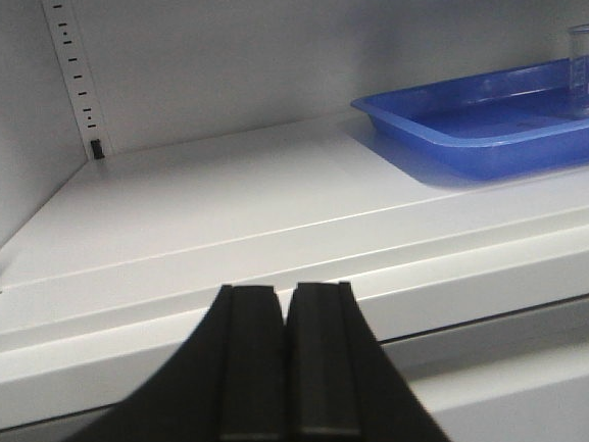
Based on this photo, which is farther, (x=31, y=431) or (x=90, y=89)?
(x=90, y=89)

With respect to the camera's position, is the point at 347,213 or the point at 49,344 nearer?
the point at 49,344

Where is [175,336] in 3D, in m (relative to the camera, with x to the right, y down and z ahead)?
(-0.054, 0.052, 0.232)

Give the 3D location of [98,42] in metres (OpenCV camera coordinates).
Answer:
(-0.228, -0.208, 0.575)

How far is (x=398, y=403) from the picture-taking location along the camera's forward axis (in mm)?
76

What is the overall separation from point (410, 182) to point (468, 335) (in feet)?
0.417

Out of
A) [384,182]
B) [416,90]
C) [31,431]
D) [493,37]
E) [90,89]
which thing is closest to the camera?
[31,431]

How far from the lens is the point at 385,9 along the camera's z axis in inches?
24.34

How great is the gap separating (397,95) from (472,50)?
19.3 cm

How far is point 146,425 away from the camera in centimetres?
6.9

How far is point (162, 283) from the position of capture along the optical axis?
26.7 centimetres

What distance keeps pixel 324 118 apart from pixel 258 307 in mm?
538

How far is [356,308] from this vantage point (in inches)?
4.11

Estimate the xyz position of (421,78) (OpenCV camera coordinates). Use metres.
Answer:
(0.165, -0.187, 0.652)

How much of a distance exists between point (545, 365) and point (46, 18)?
0.581 m

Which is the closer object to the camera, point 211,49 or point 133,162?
point 133,162

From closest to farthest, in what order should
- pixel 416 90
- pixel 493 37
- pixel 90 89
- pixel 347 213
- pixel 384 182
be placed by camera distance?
pixel 347 213 → pixel 384 182 → pixel 416 90 → pixel 90 89 → pixel 493 37

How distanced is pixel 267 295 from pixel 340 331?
0.067 feet

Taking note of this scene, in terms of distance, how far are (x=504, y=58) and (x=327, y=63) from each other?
0.785ft

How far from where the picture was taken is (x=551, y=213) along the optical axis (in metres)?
0.268

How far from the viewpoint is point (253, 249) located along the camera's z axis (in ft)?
0.950

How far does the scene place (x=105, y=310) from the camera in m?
0.246

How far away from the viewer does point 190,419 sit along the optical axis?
71mm
